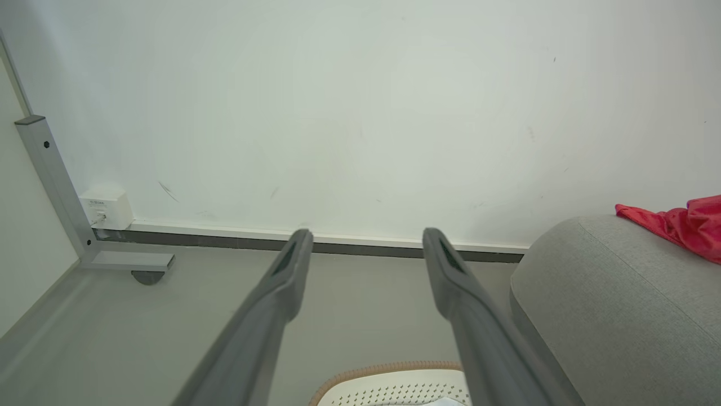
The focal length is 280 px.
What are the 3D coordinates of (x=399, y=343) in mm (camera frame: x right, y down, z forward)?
(88, 294, 628)

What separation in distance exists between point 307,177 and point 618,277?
660 millimetres

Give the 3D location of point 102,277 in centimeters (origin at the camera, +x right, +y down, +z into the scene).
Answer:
(-62.8, 15.2, 64.2)

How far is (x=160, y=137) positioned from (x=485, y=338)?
2.523 ft

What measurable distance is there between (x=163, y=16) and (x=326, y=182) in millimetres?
467

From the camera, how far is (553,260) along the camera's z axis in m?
0.56

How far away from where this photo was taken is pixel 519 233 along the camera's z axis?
88.4 centimetres

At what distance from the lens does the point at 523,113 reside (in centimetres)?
66.6

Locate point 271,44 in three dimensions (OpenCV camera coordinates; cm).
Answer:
(-18.0, -34.3, 54.3)

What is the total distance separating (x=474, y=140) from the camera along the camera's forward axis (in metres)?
0.69

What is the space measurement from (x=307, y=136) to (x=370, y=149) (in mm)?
156

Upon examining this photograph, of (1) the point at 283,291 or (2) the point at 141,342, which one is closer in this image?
(1) the point at 283,291

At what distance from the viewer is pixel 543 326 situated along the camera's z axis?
0.56m

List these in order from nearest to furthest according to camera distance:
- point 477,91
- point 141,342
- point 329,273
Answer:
point 141,342
point 477,91
point 329,273

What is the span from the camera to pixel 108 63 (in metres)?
0.53

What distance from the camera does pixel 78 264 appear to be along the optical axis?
573mm

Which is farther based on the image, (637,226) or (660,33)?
(660,33)

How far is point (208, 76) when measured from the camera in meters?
0.56

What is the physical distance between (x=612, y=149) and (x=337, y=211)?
0.79 meters

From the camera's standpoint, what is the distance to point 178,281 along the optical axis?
67.3 cm

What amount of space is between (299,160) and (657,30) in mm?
886

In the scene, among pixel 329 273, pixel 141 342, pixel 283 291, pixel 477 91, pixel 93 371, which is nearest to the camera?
pixel 283 291
